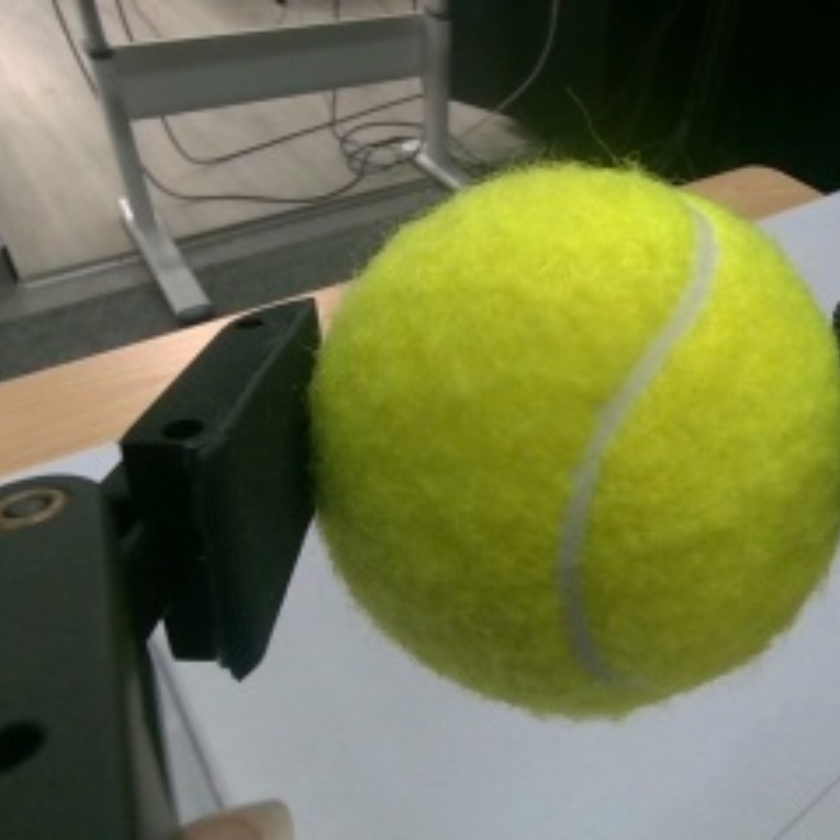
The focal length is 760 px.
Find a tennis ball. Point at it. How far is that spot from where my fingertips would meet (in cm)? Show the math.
Where the fingertips would meet: at (557, 387), depth ~ 10.8 cm
Tennis ball: at (579, 404), depth ~ 7.8 cm
Forward = object depth - fingertip depth = 7.8 - 10.8 = -3.0 cm
Right of the fingertips ~ 0.1 cm
Down from the fingertips ~ 0.3 cm
Distance = sqrt(forward**2 + right**2 + down**2) = sqrt((-3.0)**2 + 0.1**2 + 0.3**2) = 3.0 cm
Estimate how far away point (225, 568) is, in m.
0.079
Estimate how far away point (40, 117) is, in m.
2.216
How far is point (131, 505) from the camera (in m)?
0.078
